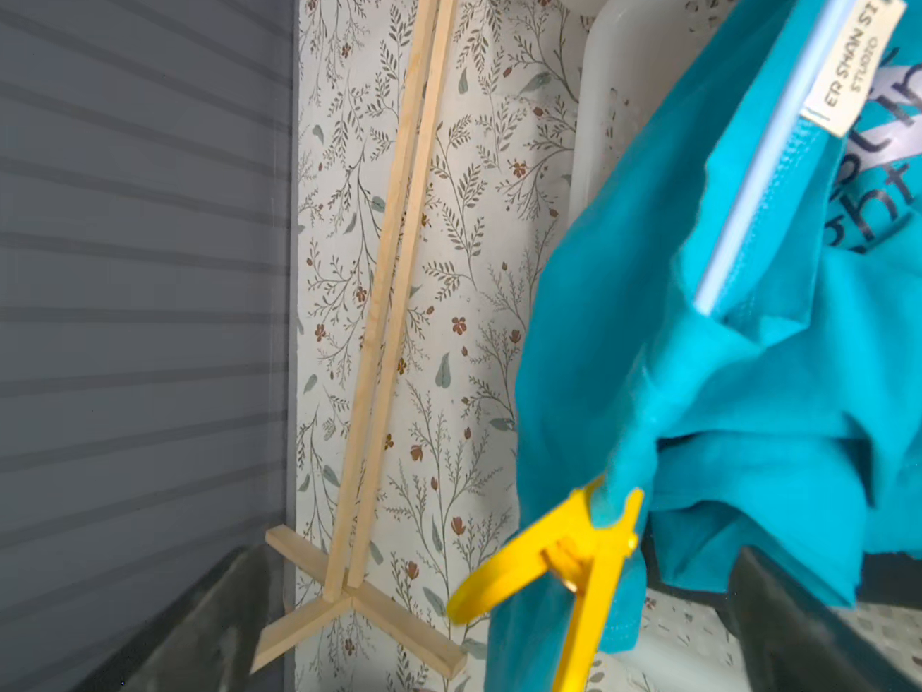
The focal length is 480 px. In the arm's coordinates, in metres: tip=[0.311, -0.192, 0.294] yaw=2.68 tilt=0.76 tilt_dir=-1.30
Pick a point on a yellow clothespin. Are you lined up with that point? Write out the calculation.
Yellow clothespin: at (584, 552)
Spot straight below the gripper: (525, 544)
Error right in the picture ≈ 0.012 m
Error up in the picture ≈ -0.002 m
Picture right, in the arm's axes = (cos(yaw), sin(yaw)) = (cos(2.68), sin(2.68)) = (-0.895, 0.445)
Picture up, in the arm's axes = (-sin(yaw), cos(yaw)) = (-0.445, -0.895)
Move = error right * picture right + error up * picture up = 0.012 * (-0.895, 0.445) + (-0.002) * (-0.445, -0.895) = (-0.010, 0.007) m
New position = tip + move = (0.311, -0.192) + (-0.010, 0.007) = (0.301, -0.185) m
Distance to move = sqrt((-0.010)^2 + 0.007^2) = 0.012 m
Lined up (within 0.02 m)? 0.012 < 0.02, so yes
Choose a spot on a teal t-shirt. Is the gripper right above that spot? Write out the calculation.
Teal t-shirt: at (913, 390)
Spot straight below the gripper: (525, 544)
Error right in the picture ≈ 0.078 m
Error up in the picture ≈ 0.029 m
Picture right, in the arm's axes = (cos(yaw), sin(yaw)) = (cos(2.68), sin(2.68)) = (-0.895, 0.445)
Picture up, in the arm's axes = (-sin(yaw), cos(yaw)) = (-0.445, -0.895)
Move = error right * picture right + error up * picture up = 0.078 * (-0.895, 0.445) + 0.029 * (-0.445, -0.895) = (-0.083, 0.009) m
New position = tip + move = (0.311, -0.192) + (-0.083, 0.009) = (0.228, -0.183) m
Distance to move = sqrt((-0.083)^2 + 0.009^2) = 0.083 m
Lined up (within 0.02 m)? 0.083 >= 0.02, so no
